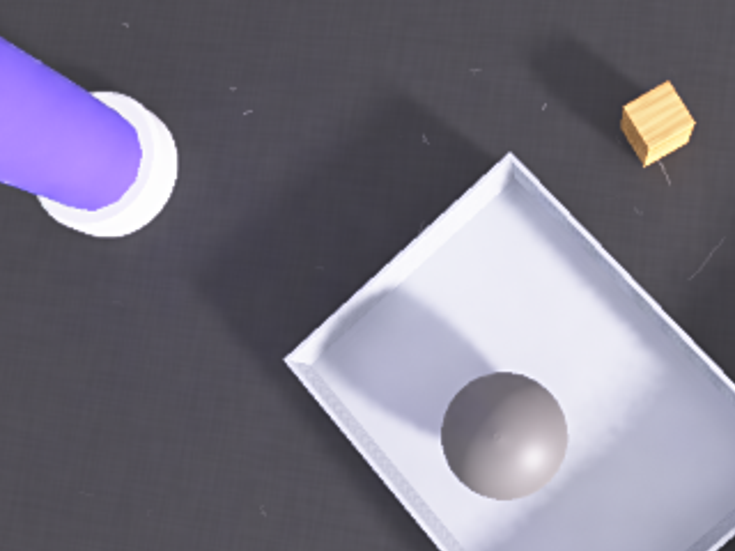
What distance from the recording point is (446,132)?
0.440 m

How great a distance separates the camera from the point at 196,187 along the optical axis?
0.482m

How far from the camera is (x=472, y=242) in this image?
16.45 inches

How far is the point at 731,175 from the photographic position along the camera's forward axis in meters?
0.383

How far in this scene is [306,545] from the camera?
0.413 meters

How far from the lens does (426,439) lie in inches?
15.82

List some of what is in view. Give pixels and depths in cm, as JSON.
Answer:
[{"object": "ball", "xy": [504, 435], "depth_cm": 32.5}, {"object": "tray", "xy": [616, 391], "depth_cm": 37.5}, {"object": "block", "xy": [655, 122], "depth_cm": 37.5}]
